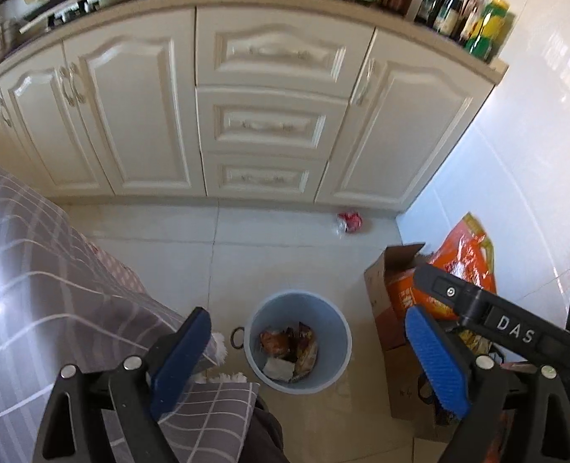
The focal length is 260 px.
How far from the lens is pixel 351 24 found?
16.72 inches

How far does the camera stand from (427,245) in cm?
87.2

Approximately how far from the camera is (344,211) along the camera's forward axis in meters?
1.058

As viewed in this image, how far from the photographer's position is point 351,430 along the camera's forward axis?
624 millimetres

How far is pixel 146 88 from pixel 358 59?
54.6cm

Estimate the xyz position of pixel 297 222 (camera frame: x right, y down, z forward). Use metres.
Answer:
(0.049, -0.037, 1.031)

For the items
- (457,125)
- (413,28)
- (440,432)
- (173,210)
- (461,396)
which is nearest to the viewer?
(461,396)

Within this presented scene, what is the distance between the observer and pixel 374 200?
3.231ft

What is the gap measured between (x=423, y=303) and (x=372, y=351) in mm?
256

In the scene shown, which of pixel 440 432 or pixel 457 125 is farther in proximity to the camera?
pixel 457 125

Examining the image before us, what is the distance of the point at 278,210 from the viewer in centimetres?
104.7

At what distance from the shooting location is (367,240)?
1.033 meters

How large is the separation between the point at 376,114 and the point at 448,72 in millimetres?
252

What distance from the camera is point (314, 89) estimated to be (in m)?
0.585

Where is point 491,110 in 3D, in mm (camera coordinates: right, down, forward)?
(599, -369, 519)

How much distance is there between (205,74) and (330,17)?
323 mm

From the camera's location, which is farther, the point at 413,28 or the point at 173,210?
the point at 173,210

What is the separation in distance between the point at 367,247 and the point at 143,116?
939 millimetres

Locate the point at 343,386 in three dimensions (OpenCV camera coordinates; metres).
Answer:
(0.179, 0.500, 0.708)

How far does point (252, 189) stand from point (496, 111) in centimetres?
85.5

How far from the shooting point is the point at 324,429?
0.622 m

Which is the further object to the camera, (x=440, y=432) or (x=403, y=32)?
(x=440, y=432)

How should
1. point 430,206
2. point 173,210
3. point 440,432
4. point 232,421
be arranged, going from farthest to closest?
point 173,210, point 430,206, point 440,432, point 232,421
